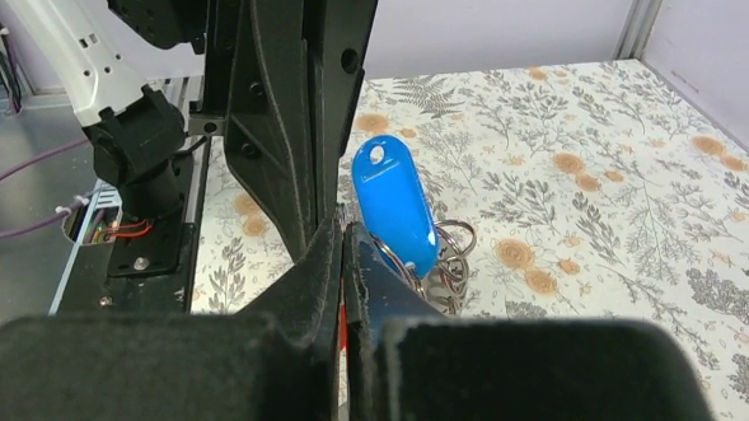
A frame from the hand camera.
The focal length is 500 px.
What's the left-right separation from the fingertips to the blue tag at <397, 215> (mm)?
16 millimeters to the right
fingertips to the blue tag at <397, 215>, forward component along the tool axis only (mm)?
5 millimeters
